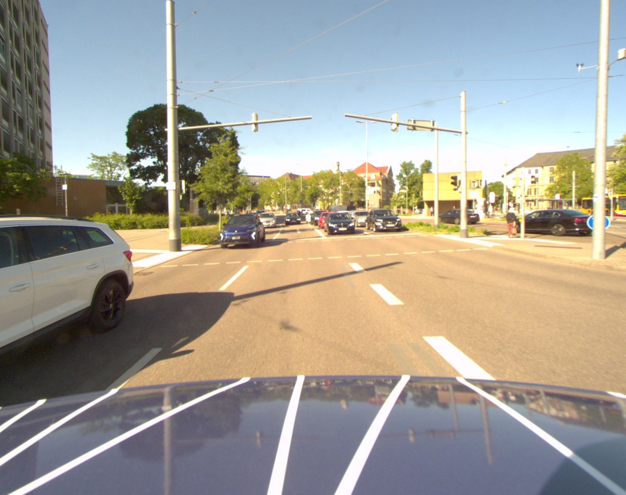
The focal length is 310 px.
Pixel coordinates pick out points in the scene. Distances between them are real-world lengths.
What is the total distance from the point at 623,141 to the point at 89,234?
4194 inches

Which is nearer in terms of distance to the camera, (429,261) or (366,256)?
(429,261)

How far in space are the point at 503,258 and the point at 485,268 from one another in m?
2.10

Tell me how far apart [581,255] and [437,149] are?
1357 cm

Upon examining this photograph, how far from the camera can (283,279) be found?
8.16 metres

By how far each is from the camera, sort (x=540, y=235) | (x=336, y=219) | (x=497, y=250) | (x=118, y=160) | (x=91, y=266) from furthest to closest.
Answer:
(x=118, y=160) > (x=336, y=219) > (x=540, y=235) > (x=497, y=250) > (x=91, y=266)

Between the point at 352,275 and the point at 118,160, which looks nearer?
the point at 352,275

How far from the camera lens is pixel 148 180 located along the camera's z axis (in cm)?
5069

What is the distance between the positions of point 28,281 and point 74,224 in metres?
28.8

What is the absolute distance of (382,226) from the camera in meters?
20.5

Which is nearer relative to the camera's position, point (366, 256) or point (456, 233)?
point (366, 256)

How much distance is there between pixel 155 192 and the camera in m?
56.9

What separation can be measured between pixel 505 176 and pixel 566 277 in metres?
32.9

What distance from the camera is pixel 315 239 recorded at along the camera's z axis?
60.5ft

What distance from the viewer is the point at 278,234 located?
23.6 m

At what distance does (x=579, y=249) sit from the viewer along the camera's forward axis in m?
11.5

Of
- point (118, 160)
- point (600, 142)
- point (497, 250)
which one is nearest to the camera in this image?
point (600, 142)

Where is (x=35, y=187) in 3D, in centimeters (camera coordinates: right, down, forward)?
(-2363, -508, 2519)

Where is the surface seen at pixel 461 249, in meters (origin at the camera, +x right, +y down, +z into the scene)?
(5.87, 0.06, 12.58)

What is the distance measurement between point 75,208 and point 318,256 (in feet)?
104

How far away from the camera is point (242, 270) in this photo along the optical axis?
975 cm

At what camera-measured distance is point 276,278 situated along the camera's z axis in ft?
27.8

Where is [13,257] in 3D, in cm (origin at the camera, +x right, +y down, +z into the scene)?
(-310, 10, 310)
